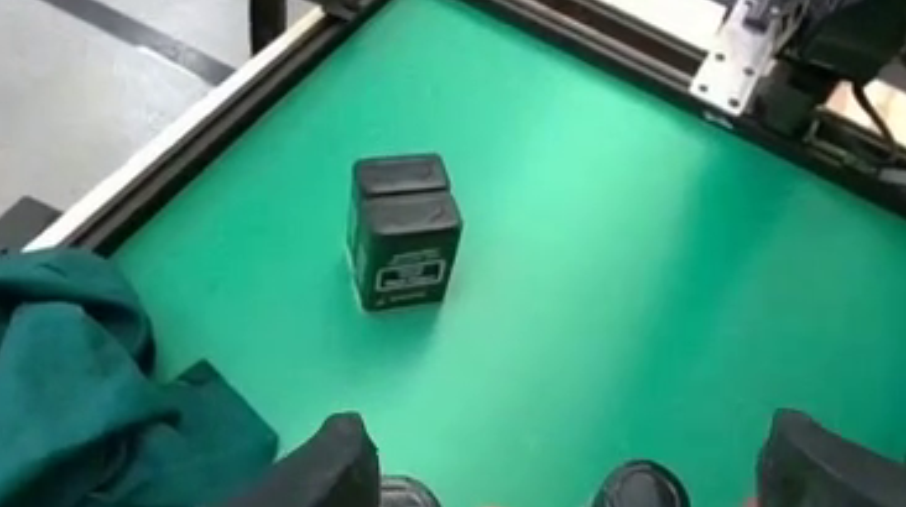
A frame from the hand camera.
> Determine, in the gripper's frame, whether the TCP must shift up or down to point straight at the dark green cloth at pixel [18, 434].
You'd move down.
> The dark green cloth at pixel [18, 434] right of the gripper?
no
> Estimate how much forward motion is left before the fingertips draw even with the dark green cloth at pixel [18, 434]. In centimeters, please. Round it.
23 centimeters along the approach axis.
